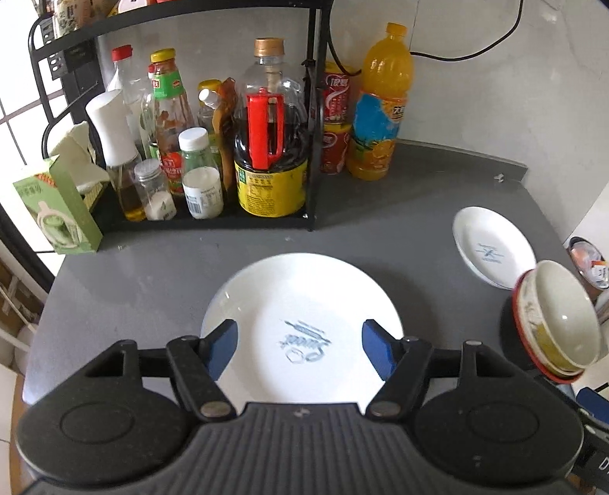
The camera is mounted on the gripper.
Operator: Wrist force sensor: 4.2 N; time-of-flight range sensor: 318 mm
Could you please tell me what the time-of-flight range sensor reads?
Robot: 318 mm.
Operator: From where the camera is, is the spot at pixel (x=99, y=121) the more distant one compared to the spot at pixel (x=509, y=382)?
Robot: Yes.
Operator: depth check: the dark grey counter seen at (x=362, y=214) beyond the green carton seen at (x=59, y=214)?
Robot: Yes.
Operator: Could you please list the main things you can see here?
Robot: I can see plates, stacked bowls, bottles, jars, cans, a green box, a black rack, a counter and a gripper.
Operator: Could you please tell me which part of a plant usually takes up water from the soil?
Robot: The roots usually take up water from the soil.
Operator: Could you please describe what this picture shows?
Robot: A black two-fingered gripper with blue pads is positioned over a white plate on a kitchen counter, with a rack of bottles and jars behind it and some stacked bowls to the right.
Operator: Depth-wise, which is further back, the orange drink bottle seen at (x=381, y=105) or the large white plate seen at (x=304, y=307)?
Robot: orange drink bottle
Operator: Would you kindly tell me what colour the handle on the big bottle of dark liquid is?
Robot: The handle is red.
